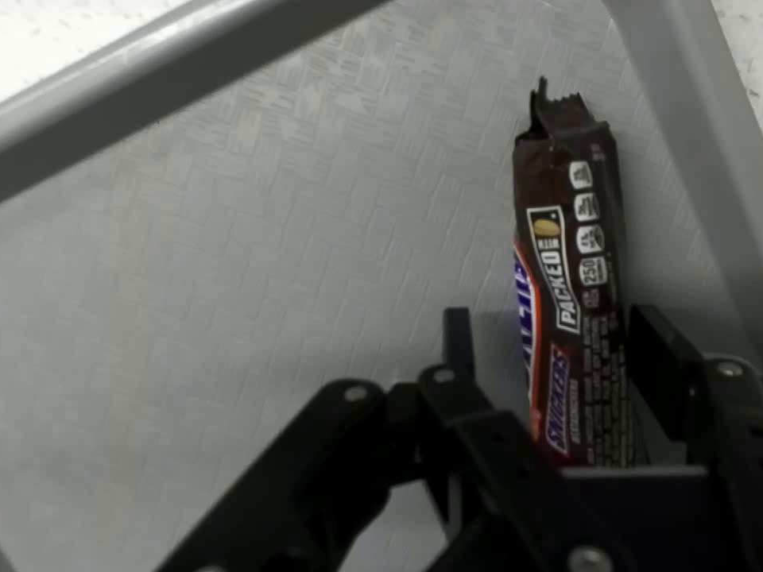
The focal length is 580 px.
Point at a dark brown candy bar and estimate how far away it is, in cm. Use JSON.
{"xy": [569, 229], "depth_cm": 15.3}
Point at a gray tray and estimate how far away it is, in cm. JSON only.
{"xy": [230, 267], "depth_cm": 18.9}
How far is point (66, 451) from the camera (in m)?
0.201
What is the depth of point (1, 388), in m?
0.197
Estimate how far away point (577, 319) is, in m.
0.158
